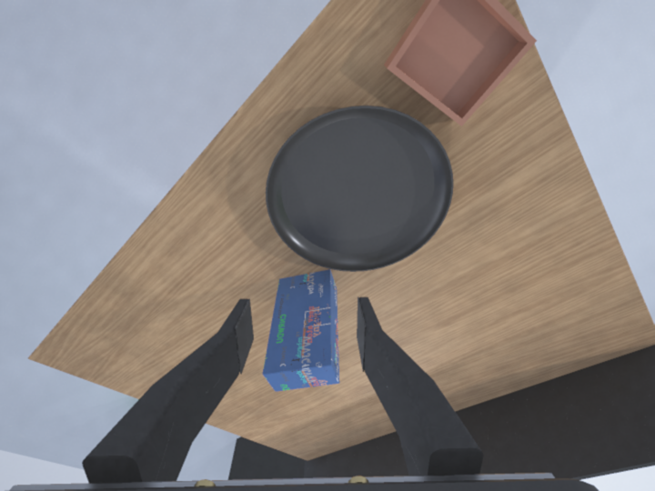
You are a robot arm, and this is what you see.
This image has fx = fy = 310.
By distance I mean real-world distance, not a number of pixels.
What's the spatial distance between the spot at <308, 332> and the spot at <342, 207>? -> Approximately 0.151 metres.
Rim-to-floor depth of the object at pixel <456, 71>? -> Approximately 0.015 metres.
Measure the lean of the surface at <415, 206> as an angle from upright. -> Approximately 90 degrees.
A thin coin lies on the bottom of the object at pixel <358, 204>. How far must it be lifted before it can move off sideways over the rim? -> Approximately 0.018 metres.
